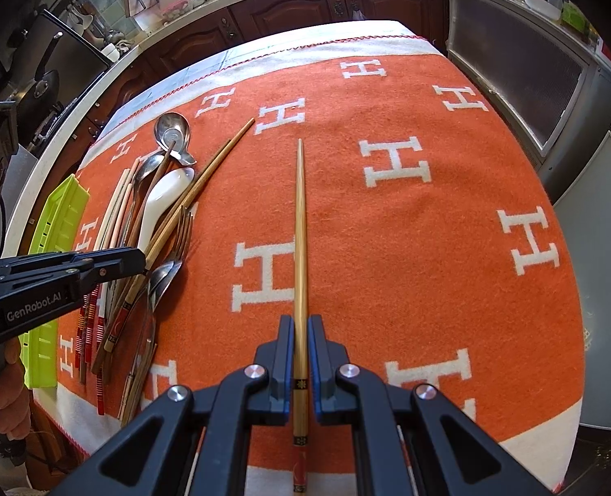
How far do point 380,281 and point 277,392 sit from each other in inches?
3.27

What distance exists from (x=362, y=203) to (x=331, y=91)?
137mm

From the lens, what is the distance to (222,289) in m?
0.148

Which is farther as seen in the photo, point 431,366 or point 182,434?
point 431,366

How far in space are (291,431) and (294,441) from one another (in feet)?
0.041

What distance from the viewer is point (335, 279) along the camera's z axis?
13.5 centimetres

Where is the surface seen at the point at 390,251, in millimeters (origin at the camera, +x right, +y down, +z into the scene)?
(48, 1, 134)

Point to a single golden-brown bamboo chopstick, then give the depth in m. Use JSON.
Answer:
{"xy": [301, 238], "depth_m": 0.145}

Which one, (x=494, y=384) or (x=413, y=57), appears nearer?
(x=494, y=384)

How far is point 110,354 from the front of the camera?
0.142m

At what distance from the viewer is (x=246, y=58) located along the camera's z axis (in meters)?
0.305

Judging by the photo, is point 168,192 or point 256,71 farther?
point 256,71

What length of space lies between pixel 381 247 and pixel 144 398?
19.3cm

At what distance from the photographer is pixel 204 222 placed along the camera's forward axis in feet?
0.570

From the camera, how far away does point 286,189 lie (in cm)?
16.7

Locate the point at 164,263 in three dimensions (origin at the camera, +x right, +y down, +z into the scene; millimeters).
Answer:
(-103, 10, 162)

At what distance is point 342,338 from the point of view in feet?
0.397

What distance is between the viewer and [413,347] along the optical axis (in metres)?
0.111
